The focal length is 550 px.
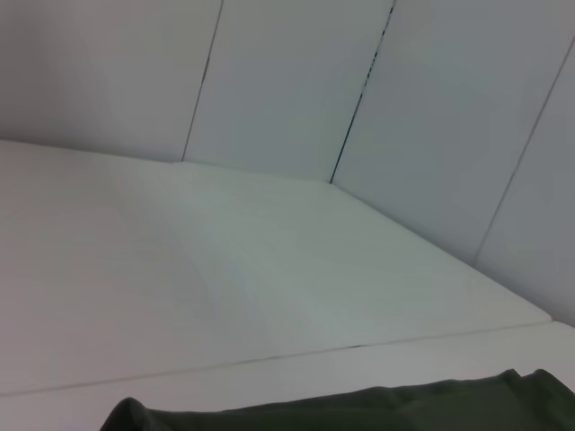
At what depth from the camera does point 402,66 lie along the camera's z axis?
45.85 inches

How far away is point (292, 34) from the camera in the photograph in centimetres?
107.0

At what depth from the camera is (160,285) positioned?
57.2 cm

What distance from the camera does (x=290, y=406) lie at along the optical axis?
17.51 inches

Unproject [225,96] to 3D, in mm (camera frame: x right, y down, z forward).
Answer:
(-107, -234, 1042)

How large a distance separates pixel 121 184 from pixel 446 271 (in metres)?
0.55

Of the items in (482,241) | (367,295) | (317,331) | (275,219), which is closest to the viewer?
(317,331)

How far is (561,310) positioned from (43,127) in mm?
897

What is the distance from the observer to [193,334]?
0.50m

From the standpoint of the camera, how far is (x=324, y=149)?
1.24 metres

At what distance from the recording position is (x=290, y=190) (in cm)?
110.9

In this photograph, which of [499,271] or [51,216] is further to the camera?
[499,271]

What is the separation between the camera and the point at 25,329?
17.17 inches

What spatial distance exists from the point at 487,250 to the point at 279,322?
592 mm

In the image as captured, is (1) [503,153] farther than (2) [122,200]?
Yes

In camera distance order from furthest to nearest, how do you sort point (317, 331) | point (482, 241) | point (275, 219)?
point (482, 241), point (275, 219), point (317, 331)

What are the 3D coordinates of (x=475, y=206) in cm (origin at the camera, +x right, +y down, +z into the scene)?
(36.7, -2.5, 104.2)

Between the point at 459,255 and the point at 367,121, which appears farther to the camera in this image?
the point at 367,121

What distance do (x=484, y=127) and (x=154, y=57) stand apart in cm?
61.2

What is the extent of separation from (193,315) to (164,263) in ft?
0.36

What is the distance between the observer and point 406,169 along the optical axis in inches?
45.43

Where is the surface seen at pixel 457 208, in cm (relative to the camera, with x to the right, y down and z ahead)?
(34.2, -2.0, 106.8)

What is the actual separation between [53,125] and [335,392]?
654 mm
